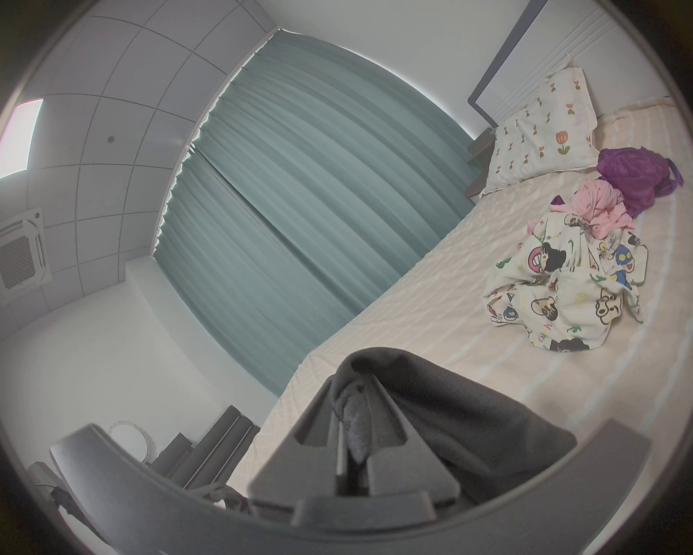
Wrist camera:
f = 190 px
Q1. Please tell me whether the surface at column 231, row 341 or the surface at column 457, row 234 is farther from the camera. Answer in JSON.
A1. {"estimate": "surface at column 231, row 341"}

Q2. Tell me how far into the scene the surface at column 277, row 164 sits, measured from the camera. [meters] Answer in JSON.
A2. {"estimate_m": 1.36}

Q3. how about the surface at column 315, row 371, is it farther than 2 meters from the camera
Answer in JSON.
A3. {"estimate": false}

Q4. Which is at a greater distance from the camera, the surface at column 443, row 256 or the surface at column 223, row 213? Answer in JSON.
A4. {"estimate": "surface at column 223, row 213"}

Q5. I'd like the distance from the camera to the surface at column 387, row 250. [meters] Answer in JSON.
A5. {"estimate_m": 1.39}

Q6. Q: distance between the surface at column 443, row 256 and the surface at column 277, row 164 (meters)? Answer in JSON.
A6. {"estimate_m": 1.43}

